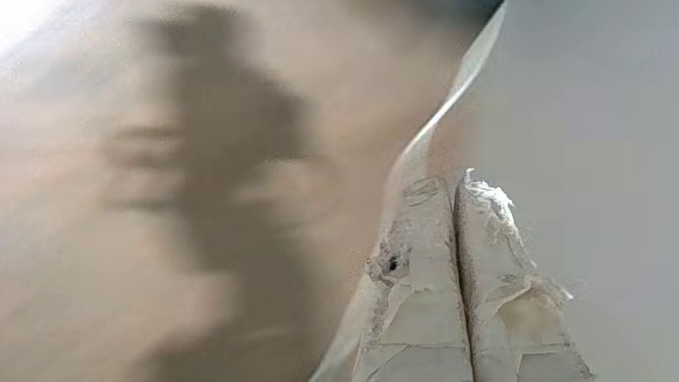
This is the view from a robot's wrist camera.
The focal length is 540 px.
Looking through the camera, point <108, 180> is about 49.0 cm away.
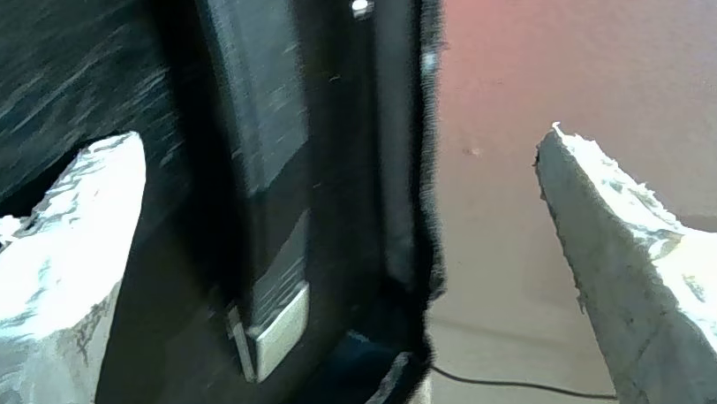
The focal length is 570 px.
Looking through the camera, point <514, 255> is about 49.5 cm away.
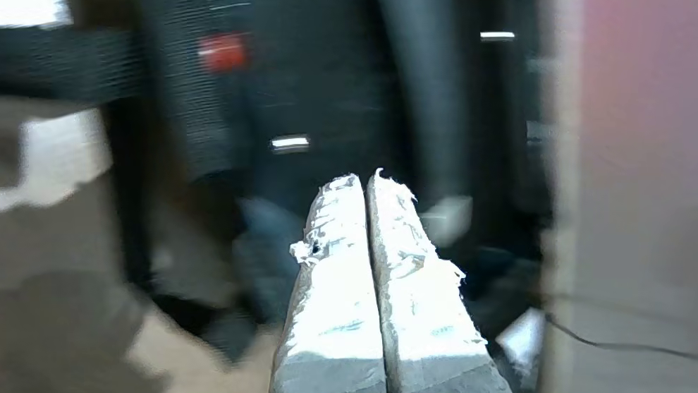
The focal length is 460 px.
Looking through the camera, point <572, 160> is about 52.7 cm away.
